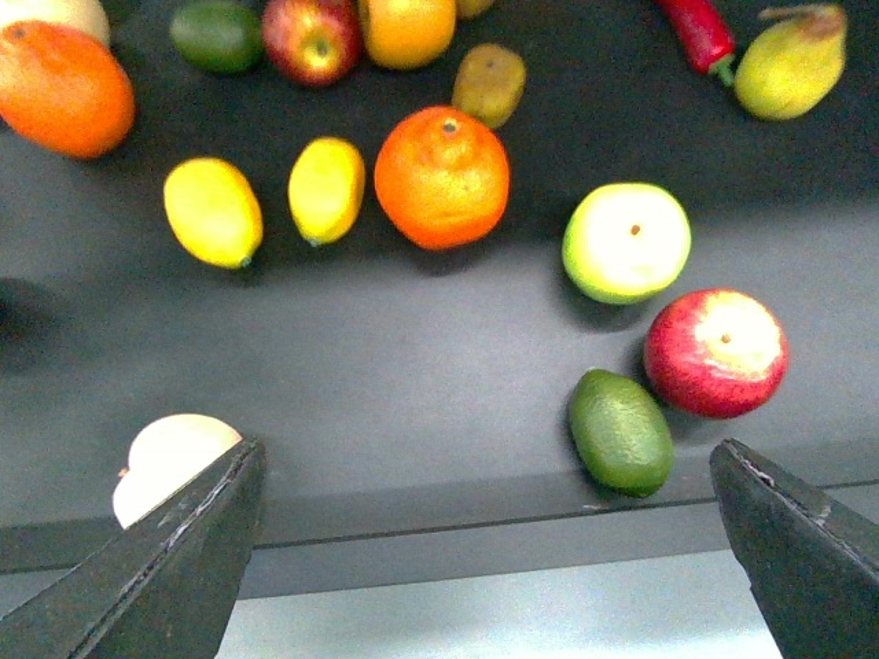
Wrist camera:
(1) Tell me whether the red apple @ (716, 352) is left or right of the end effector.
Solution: right
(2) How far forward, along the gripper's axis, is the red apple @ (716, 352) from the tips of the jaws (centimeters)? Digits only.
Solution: 21.1
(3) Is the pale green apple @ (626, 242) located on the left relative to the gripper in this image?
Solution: Nope
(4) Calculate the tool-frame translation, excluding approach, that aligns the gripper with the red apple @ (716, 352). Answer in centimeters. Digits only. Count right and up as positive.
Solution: (16.2, -10.7)
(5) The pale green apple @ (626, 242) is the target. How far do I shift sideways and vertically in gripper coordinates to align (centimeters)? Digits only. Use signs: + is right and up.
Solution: (11.5, -5.8)
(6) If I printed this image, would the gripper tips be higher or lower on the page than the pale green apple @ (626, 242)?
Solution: Lower
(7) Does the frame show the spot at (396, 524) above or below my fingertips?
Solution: Below
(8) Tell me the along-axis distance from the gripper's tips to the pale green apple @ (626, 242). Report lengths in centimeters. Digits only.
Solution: 26.9
